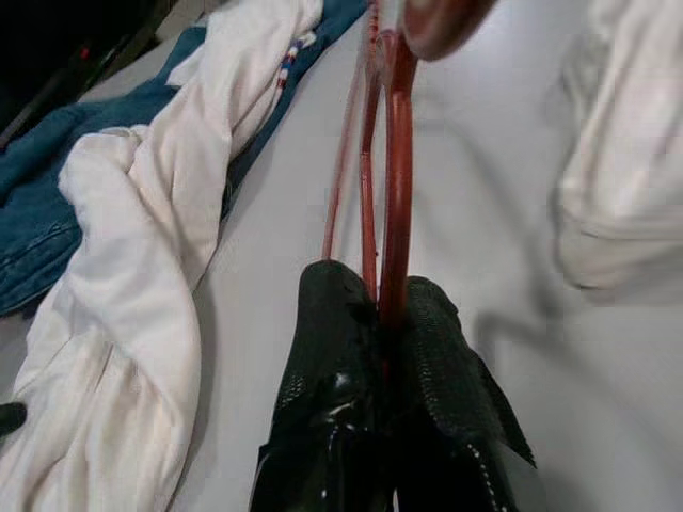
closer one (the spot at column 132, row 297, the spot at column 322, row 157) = spot at column 132, row 297
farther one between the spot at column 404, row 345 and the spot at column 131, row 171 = spot at column 131, row 171
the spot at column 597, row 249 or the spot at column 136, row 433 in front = spot at column 597, row 249
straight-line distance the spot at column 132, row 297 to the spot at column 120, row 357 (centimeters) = 4
